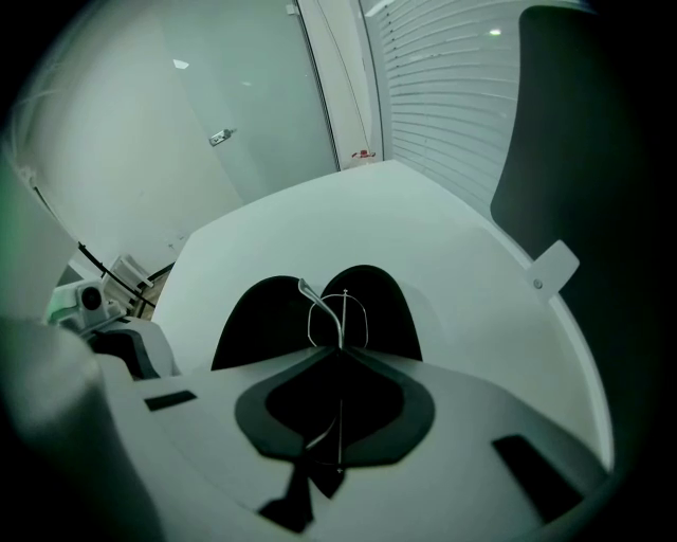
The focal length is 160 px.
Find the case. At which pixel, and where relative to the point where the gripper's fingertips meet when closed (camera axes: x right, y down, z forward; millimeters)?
(260,322), offset (-66, -4, 34)

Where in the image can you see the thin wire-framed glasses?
(335, 315)

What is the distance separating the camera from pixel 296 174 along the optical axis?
43.85 inches

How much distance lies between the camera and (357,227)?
20.2 cm

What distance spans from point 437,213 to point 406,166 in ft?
0.599

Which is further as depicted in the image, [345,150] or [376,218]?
[345,150]

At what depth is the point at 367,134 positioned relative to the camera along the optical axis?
109.1cm

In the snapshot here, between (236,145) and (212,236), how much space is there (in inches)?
43.79

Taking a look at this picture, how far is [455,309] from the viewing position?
0.373 feet

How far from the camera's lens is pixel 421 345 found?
4.19 inches

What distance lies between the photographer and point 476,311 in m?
0.107

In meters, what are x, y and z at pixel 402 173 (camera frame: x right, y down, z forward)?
(0.129, -0.195, 0.274)

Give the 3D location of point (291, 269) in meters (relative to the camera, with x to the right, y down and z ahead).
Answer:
(-0.054, -0.002, 0.182)

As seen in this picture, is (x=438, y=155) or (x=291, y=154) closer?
(x=438, y=155)

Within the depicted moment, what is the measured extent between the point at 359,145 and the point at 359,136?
80mm

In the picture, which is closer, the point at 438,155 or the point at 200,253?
the point at 438,155

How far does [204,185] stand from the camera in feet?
3.386

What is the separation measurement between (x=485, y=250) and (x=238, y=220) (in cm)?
42.4

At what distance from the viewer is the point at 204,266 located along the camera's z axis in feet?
0.783
